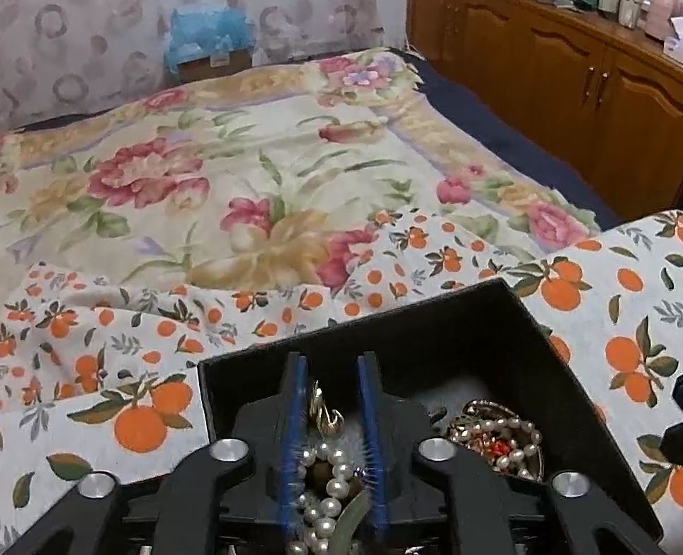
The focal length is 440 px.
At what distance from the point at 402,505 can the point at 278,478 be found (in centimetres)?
2.4

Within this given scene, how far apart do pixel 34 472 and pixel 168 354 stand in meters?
0.285

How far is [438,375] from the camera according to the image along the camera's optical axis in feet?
0.640

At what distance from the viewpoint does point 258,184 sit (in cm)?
79.7

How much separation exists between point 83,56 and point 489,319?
190.3 cm

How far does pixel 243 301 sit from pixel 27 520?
1.437 ft

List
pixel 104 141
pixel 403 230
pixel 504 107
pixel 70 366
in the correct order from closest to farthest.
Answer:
pixel 70 366, pixel 403 230, pixel 104 141, pixel 504 107

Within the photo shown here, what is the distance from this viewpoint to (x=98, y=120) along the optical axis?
1.003m

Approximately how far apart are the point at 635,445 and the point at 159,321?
46.8 cm

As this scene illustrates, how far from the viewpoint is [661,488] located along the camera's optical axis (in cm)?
15.7

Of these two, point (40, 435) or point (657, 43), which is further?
point (657, 43)

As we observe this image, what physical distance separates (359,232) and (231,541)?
61.8cm

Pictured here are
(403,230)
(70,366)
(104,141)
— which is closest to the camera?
(70,366)

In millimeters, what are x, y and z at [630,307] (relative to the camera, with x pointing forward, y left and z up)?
(235, -185, -21)

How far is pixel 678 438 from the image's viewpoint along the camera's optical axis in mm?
102

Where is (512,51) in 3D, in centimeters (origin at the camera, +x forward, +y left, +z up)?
(137.9, -64.4, 83.4)

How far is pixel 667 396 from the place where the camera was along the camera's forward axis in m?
0.191

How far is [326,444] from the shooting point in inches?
6.25

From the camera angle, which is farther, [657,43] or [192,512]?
[657,43]

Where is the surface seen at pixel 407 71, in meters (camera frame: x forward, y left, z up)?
(1.168, -0.197, 0.602)

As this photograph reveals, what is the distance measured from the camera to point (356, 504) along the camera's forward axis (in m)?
0.135

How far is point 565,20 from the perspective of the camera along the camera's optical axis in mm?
1107

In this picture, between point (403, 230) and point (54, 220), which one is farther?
point (54, 220)
